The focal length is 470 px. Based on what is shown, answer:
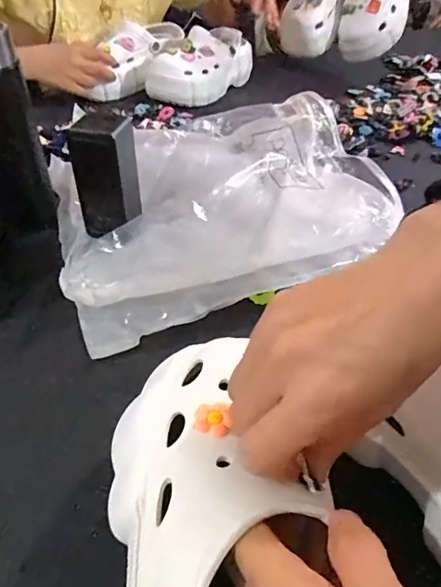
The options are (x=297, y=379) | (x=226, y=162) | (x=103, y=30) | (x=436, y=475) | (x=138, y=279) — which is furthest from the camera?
(x=103, y=30)

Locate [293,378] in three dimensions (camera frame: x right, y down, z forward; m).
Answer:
(0.031, 0.036, 0.196)

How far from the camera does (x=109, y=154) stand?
17.97 inches

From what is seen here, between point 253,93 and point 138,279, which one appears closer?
point 138,279

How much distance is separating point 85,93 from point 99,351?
0.54 m

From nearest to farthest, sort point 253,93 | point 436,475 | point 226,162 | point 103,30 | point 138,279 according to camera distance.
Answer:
point 436,475 < point 138,279 < point 226,162 < point 103,30 < point 253,93

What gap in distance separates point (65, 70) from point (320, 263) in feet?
1.79

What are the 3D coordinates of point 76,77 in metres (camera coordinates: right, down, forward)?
(-0.231, -0.347, 0.748)

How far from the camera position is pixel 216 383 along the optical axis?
28.0 centimetres

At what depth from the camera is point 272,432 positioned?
0.650 ft

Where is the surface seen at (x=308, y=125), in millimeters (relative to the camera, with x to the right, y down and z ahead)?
(108, -205, 567)

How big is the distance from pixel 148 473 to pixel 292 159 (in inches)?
16.67

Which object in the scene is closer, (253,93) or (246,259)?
(246,259)

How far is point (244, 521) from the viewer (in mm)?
203

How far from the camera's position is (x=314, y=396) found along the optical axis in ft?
0.63

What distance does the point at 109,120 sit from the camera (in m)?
0.50

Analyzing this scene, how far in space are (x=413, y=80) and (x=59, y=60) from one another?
65.3 centimetres

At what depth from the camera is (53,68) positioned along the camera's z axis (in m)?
0.73

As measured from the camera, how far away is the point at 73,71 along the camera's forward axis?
740mm

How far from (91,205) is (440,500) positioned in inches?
16.32

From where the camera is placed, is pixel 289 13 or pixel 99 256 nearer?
pixel 99 256

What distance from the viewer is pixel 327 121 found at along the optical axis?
0.58 metres

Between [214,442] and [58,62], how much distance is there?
0.69m
